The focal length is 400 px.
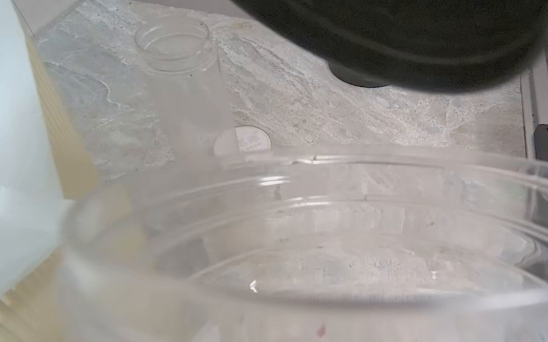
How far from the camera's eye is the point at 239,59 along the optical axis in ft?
2.031

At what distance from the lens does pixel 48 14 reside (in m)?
0.757

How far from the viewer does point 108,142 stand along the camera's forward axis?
521mm

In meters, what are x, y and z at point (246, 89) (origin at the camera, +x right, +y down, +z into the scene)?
(-0.031, -0.098, 0.569)

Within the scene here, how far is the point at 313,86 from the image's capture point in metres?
0.564

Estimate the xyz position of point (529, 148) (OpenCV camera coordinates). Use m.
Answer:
(0.308, -0.028, 0.437)

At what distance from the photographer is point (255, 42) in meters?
0.646

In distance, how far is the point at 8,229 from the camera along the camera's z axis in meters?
0.150

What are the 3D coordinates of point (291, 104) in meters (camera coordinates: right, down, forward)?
(0.027, -0.078, 0.541)

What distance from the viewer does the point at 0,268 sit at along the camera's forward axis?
0.156 metres

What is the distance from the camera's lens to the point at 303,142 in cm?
49.1

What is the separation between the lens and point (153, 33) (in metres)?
0.673
